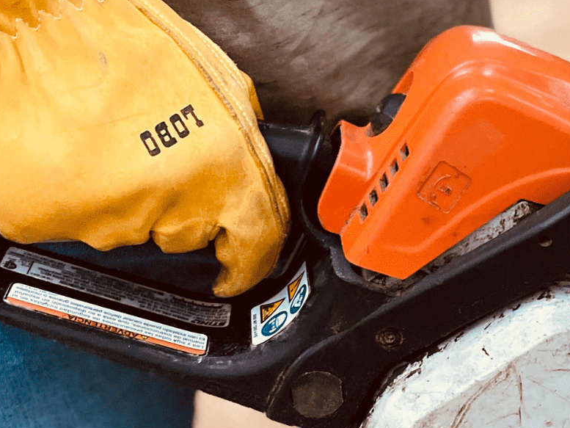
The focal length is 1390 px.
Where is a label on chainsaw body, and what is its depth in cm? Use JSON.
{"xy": [114, 289], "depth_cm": 60.9}
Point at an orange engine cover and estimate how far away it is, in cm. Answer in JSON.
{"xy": [491, 156], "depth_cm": 56.5}
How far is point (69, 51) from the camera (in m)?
0.545
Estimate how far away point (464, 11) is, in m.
0.713
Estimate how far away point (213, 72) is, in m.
0.572
